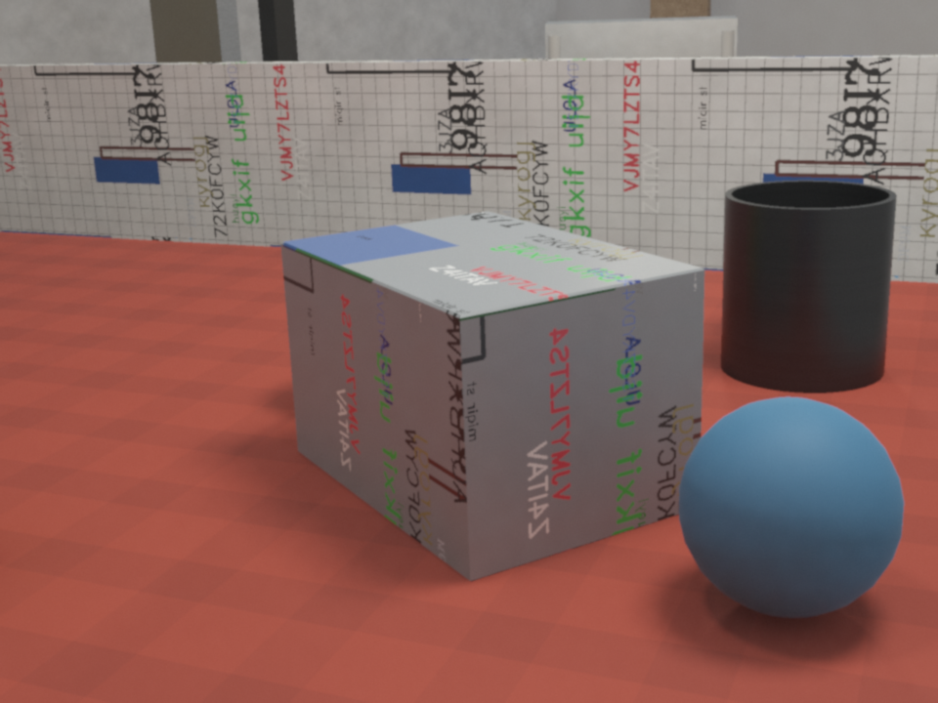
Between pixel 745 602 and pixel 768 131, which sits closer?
pixel 745 602

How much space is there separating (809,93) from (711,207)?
120 mm

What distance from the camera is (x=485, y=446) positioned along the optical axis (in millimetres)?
391

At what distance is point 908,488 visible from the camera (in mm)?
461

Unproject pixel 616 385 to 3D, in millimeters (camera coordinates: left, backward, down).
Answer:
(-50, -414, 12)

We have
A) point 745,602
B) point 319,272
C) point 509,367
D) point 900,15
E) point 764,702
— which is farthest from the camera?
point 900,15

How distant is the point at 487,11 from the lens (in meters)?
4.113

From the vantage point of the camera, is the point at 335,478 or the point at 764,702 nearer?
the point at 764,702

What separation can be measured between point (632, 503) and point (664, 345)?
5.8 cm

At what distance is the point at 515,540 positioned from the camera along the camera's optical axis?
0.407m

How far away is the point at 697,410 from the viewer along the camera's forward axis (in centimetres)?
43.7

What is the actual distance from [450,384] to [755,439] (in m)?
0.097

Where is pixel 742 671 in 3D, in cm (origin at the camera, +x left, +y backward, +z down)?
(-7.8, -34.5, 9.1)

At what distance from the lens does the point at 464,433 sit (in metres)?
0.385

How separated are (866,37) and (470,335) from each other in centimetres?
321.6

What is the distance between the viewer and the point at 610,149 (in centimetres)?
103.2

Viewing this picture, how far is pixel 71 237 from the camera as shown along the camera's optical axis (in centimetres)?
98.8

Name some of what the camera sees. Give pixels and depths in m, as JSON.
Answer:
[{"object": "mug", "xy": [806, 284], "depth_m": 0.552}]
